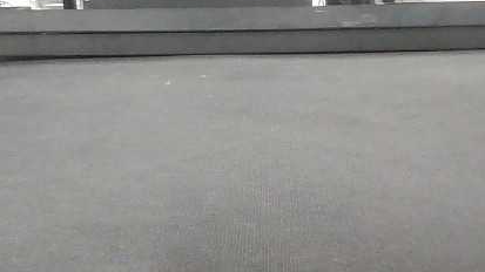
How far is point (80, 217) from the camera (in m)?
0.434
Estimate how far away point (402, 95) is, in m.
0.739
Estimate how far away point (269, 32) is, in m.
1.010
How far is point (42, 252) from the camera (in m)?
0.385
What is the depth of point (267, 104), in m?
0.727
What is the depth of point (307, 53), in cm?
101.5
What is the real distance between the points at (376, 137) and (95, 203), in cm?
29.7
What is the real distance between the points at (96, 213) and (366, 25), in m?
0.713
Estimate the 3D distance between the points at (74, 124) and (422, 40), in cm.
62.9
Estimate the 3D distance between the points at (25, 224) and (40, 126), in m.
0.274
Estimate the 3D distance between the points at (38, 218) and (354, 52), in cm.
71.4
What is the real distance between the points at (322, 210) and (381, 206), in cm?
4.7
